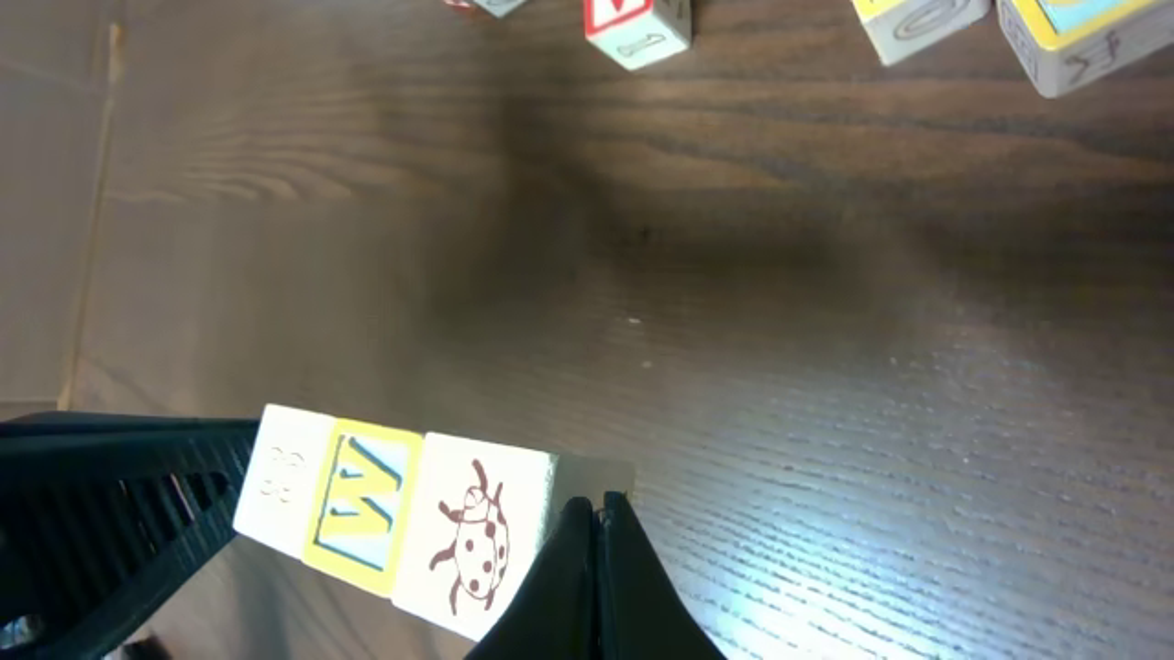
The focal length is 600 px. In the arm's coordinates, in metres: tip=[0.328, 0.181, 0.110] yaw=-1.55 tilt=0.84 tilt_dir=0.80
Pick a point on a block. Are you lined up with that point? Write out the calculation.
Block: pixel (910, 30)
Where the gripper would land, going straight down: (813, 476)
Gap right in the image ~ 0.038 m
Gap up in the image ~ 0.128 m
Image right, in the arm's axes = (cos(yaw), sin(yaw)) = (cos(-1.55), sin(-1.55)) = (0.021, -1.000)
Image up, in the arm's axes = (-sin(yaw), cos(yaw)) = (1.000, 0.021)
Move = gap right * image right + gap up * image up = 0.038 * (0.021, -1.000) + 0.128 * (1.000, 0.021) = (0.129, -0.035) m
Goal = tip + move = (0.328, 0.181) + (0.129, -0.035) = (0.457, 0.146) m
Length of the move = sqrt(0.129**2 + (-0.035)**2) = 0.134 m
Lined up (within 0.02 m)? 0.134 >= 0.02, so no
